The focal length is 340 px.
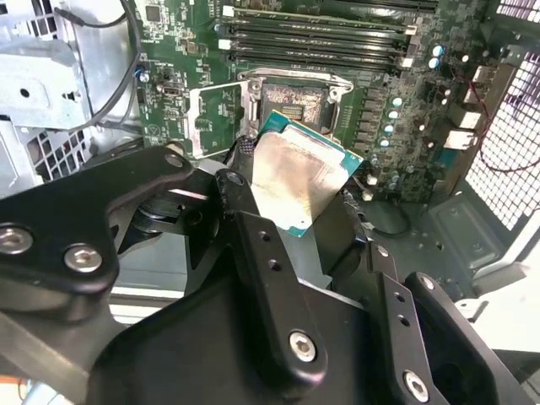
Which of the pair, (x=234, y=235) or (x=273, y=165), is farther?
(x=273, y=165)

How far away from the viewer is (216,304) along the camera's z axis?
7.0 cm

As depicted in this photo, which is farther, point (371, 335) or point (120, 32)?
point (120, 32)

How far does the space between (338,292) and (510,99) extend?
24.3 centimetres

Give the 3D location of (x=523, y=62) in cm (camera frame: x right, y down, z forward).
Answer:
(19.0, -10.3, 24.6)

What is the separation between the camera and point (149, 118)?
319 millimetres

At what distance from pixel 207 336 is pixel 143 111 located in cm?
29.5

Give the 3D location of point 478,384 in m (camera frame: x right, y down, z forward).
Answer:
(0.052, 0.045, 0.082)

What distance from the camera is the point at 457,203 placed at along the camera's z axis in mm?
300

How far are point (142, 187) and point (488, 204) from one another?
28.4 centimetres

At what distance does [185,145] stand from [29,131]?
5.08 inches

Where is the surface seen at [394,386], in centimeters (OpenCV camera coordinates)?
(2.4, 3.5, 6.3)

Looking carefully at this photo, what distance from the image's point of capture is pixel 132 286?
239 mm

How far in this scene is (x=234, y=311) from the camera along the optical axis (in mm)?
70

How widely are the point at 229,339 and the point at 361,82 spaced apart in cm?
28.0

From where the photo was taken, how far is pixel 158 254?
27.5 cm

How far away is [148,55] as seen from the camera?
0.286m

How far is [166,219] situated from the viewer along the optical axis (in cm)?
10.3

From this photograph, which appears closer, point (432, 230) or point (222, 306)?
point (222, 306)

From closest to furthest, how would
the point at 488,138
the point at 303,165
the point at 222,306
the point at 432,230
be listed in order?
1. the point at 222,306
2. the point at 303,165
3. the point at 488,138
4. the point at 432,230

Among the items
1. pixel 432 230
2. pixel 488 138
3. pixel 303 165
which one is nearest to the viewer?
pixel 303 165

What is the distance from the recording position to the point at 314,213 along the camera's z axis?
0.510 ft
